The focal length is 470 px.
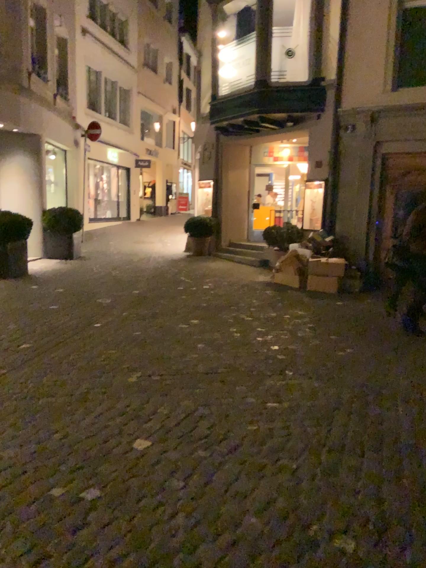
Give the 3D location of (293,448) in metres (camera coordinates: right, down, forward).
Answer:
(0.47, 0.99, 2.71)

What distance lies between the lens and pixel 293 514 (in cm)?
212

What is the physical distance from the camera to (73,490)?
2240 millimetres

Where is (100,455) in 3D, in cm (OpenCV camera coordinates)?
(-62, 97, 256)

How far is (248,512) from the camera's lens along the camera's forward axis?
2.12 meters

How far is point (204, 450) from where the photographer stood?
104 inches

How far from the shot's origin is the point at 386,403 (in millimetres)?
3430

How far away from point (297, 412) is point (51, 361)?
2140 mm

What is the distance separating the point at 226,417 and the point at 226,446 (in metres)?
0.38

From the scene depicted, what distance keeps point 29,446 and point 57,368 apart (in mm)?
1266

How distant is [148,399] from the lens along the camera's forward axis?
332cm

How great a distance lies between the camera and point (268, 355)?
14.7 feet

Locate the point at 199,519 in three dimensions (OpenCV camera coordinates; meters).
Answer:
(-0.06, 1.07, 2.07)

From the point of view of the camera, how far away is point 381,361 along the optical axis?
4.43m

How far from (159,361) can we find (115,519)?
2108 mm

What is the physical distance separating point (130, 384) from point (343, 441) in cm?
162

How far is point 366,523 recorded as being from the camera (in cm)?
209
